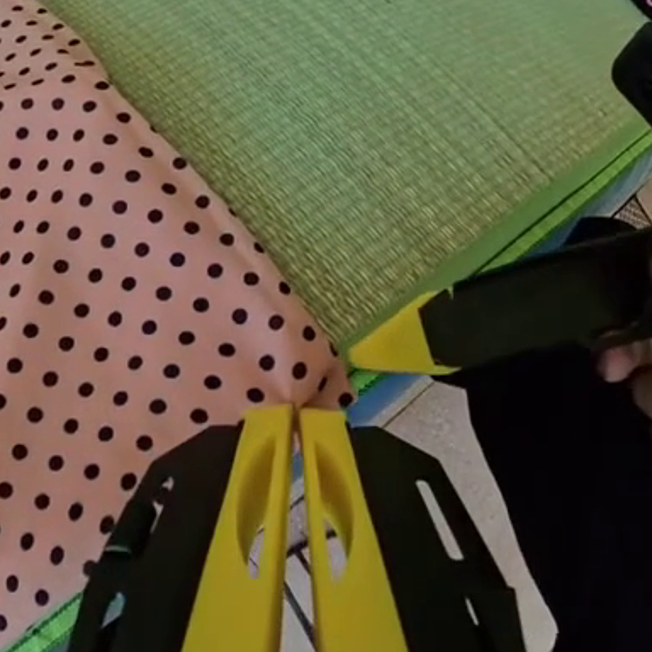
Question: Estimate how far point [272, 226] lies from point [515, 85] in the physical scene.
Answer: 28.4 cm

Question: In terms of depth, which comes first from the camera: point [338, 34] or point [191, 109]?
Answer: point [191, 109]

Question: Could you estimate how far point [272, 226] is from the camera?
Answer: 29.1 cm

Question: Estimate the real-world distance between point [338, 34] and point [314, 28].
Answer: 2.0 cm

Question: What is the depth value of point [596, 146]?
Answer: 41.0 cm

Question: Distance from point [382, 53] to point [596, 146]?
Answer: 21.4 cm

